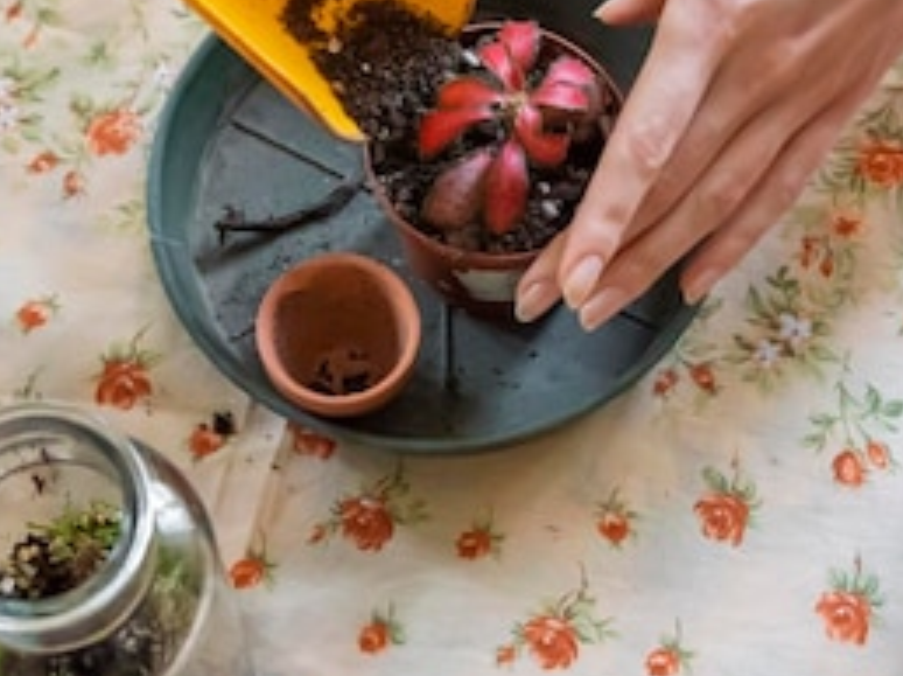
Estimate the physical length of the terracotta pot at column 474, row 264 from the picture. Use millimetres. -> Around 78 millimetres, longest side.
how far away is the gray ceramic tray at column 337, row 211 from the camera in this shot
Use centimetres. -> It's roughly 83.2 centimetres from the lens.
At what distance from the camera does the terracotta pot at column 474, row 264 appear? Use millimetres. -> It's 768 millimetres away.
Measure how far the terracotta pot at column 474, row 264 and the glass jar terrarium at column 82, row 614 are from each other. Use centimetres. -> approx 16.5 centimetres
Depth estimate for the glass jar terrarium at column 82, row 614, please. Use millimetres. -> About 656 millimetres from the camera.
